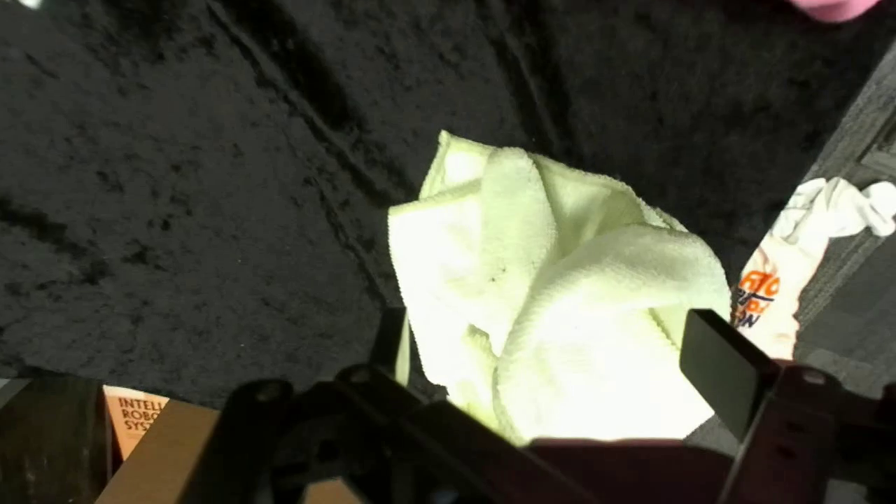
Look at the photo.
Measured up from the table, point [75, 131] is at 0 mm.
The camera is 244 mm above the table.
